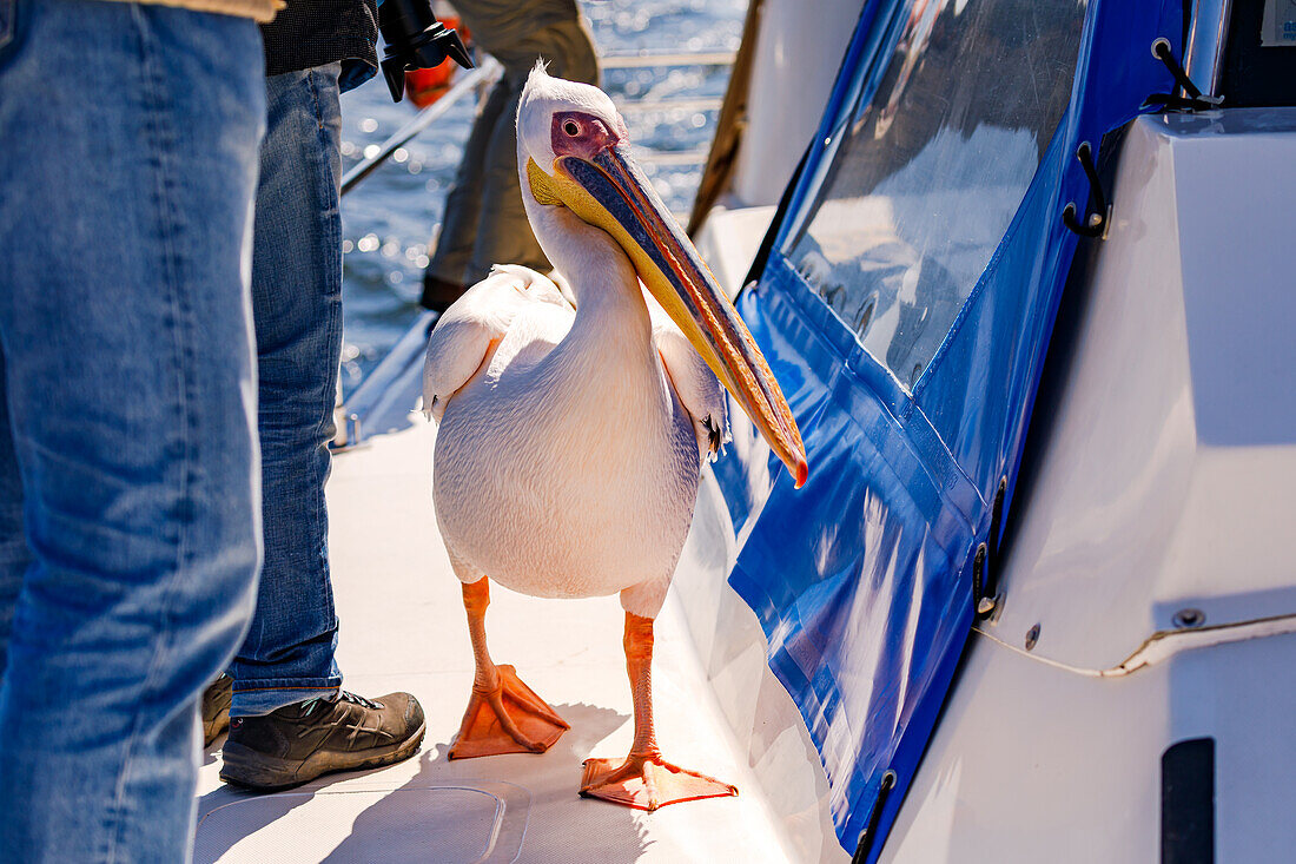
Input: Along whichever side is longest, how long is the hiking shoe located at <322, 739>?
A. 0.16 m
B. 0.27 m
C. 0.45 m
Output: B.
Input: Any idea how wide the hiking shoe located at <322, 739> is?
A. 0.05 m
B. 0.09 m
Output: B.
Input: distance from camera to the hiking shoe located at <322, 739>?
A. 2.44 m
B. 0.41 m
C. 1.34 m
D. 0.74 m
Output: A.
Input: How far are the hiking shoe located at <322, 739> and the pelican located at <584, 423> from each other?
A. 0.57 m
B. 0.06 m
C. 0.13 m
D. 0.28 m
Output: A.
Input: In this picture, how far from the camera is the pelican?
A. 2.28 m
B. 1.57 m
C. 0.74 m
D. 1.08 m
Output: A.
